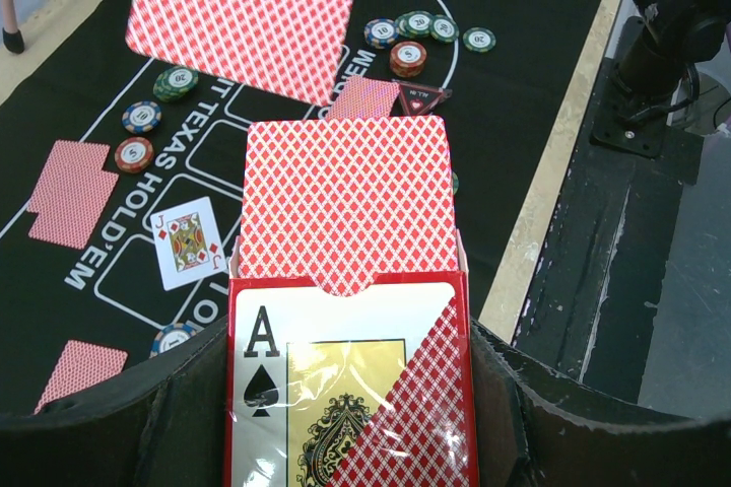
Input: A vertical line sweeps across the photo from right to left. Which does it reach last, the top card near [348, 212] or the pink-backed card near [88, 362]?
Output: The pink-backed card.
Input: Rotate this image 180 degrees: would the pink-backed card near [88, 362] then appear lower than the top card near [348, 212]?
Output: No.
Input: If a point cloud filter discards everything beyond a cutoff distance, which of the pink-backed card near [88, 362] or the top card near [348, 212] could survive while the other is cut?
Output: The top card.
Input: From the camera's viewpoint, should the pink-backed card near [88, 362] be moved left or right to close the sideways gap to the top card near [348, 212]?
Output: Right.
